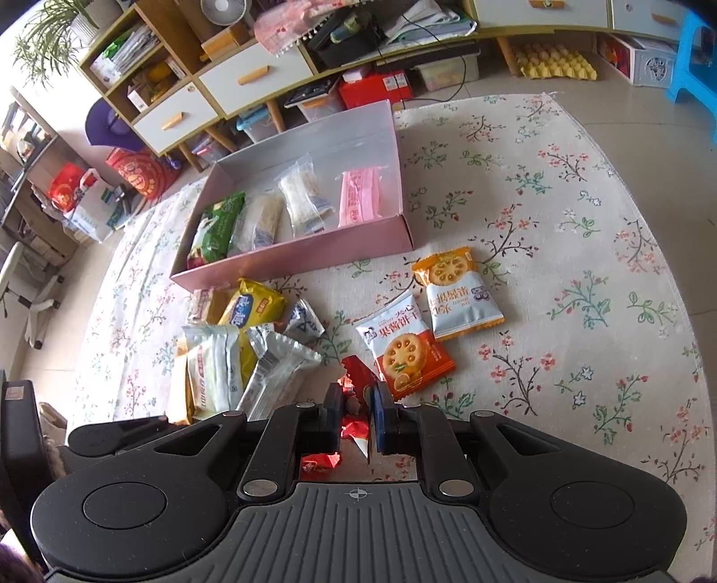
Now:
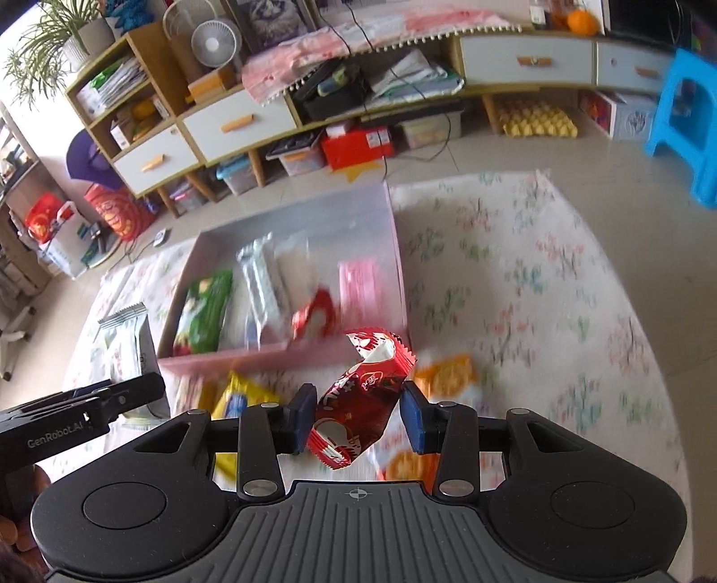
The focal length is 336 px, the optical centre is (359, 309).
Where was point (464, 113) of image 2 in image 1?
[481, 56]
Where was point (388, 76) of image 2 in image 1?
[400, 21]
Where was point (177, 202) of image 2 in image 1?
[199, 157]
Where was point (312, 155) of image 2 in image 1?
[330, 101]
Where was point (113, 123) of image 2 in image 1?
[129, 88]
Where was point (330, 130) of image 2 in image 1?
[346, 76]
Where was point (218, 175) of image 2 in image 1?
[238, 127]
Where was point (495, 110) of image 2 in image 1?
[512, 53]
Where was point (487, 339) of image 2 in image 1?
[488, 234]
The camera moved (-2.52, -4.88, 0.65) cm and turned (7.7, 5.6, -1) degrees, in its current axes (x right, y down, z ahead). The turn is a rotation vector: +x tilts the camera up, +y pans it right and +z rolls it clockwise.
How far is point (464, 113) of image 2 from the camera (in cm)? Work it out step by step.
Match in image 1: (481, 56)
Lens distortion: too large to triangulate
Depth by eye ≈ 100.4 cm
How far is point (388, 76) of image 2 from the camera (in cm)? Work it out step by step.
Match in image 1: (400, 21)
Lens distortion: too large to triangulate
Depth by eye ≈ 81.8 cm
